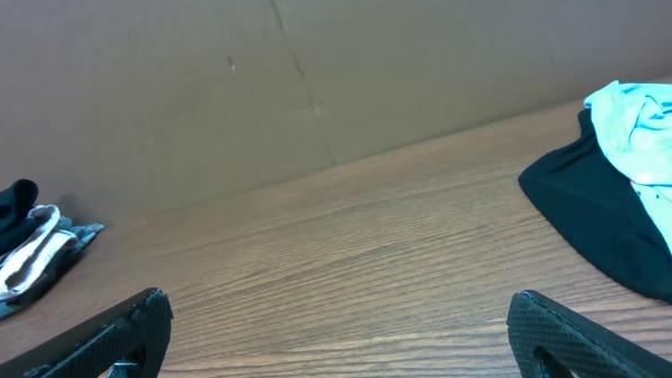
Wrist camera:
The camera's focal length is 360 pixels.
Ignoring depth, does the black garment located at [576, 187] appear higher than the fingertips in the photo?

yes

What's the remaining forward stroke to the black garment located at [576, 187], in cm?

approx. 25.7 centimetres

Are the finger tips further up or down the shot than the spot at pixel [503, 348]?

up

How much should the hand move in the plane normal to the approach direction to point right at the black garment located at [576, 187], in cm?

right by 24.1 centimetres and down by 9.2 centimetres

